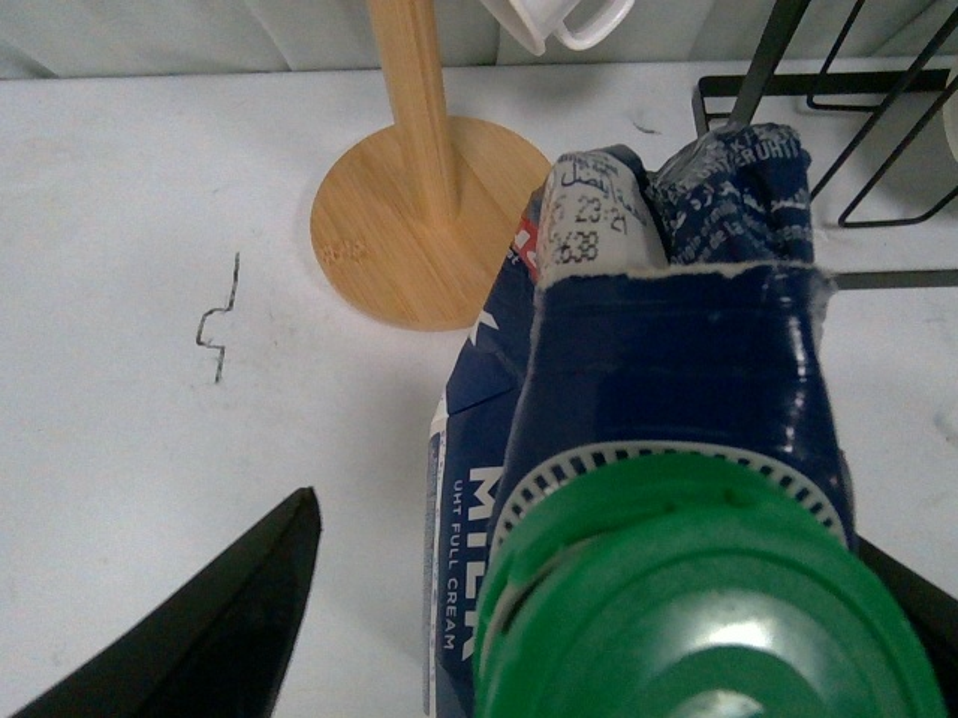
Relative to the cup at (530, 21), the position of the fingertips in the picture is lower.
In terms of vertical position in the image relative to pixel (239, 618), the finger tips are further up.
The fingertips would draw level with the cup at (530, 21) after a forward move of 143 mm.
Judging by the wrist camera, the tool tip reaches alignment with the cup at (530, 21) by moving up.
